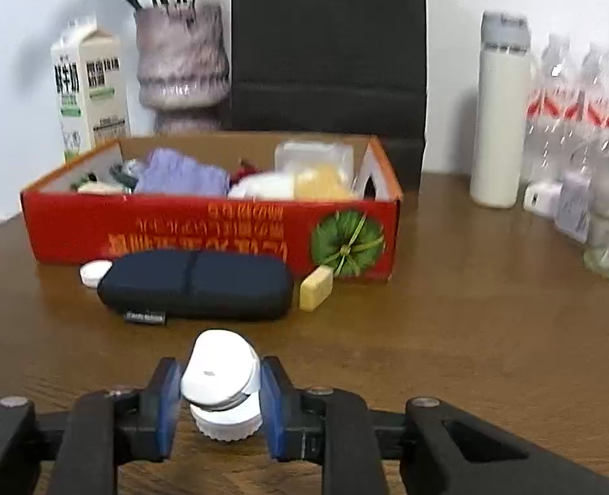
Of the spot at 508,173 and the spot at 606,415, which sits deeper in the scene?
Comparing the spot at 606,415 and the spot at 508,173, the more distant object is the spot at 508,173.
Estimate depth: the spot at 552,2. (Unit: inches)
The estimated depth of the spot at 552,2 from the camera is 22.8 in.
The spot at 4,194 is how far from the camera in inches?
From the viewpoint of this photo, the spot at 4,194 is 35.3 in away.
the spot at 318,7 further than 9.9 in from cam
yes
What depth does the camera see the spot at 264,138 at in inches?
The spot at 264,138 lies at roughly 22.5 in from the camera.
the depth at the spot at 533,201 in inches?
The estimated depth of the spot at 533,201 from the camera is 22.4 in.
